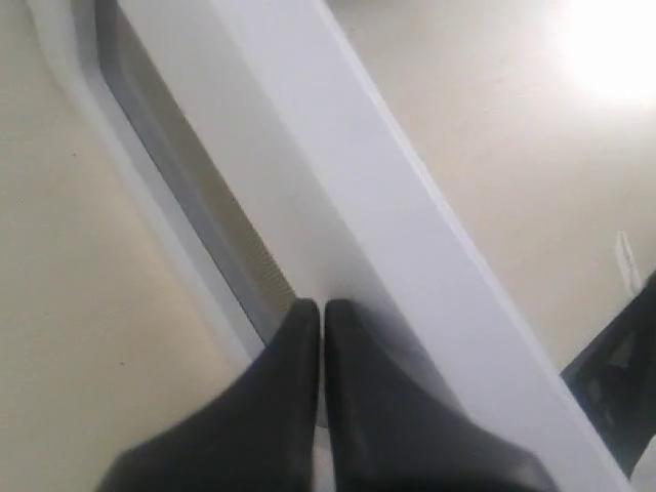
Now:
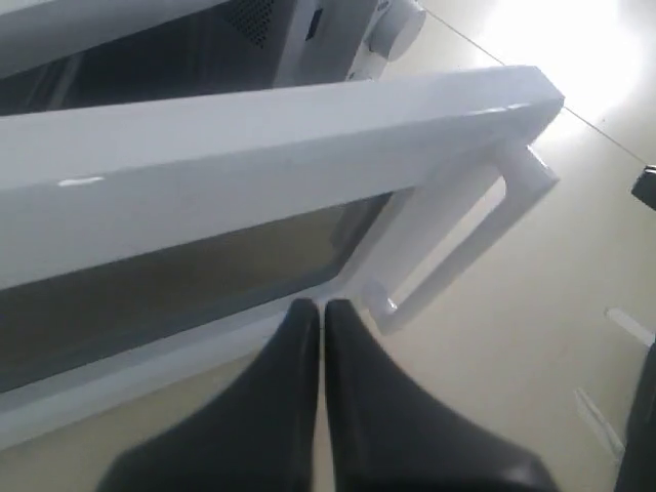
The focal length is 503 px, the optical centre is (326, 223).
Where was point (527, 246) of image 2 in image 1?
[626, 103]
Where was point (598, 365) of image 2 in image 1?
[647, 220]
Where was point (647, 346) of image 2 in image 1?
out of view
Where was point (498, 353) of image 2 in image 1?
[564, 177]
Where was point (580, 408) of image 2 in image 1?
[617, 245]
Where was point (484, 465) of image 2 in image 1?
on the gripper
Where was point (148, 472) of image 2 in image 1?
on the gripper
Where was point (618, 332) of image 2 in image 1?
out of view
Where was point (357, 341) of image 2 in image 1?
on the gripper
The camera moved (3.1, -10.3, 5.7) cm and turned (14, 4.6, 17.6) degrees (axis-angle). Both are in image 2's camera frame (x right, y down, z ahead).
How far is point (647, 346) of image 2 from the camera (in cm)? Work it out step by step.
Match in image 1: out of view, so can't triangulate
Estimated depth: about 51.8 cm
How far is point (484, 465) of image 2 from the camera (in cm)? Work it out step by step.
Match in image 1: it moves with the camera, so can't triangulate
Estimated depth: about 5.1 cm
